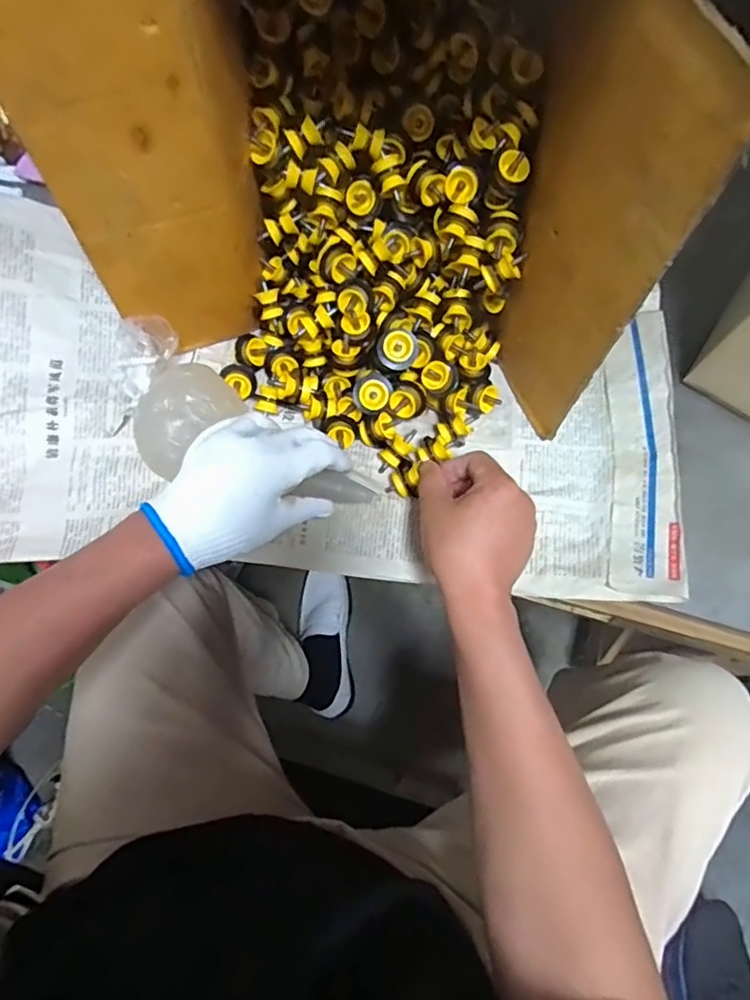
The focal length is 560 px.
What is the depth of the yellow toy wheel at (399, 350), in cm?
48.3
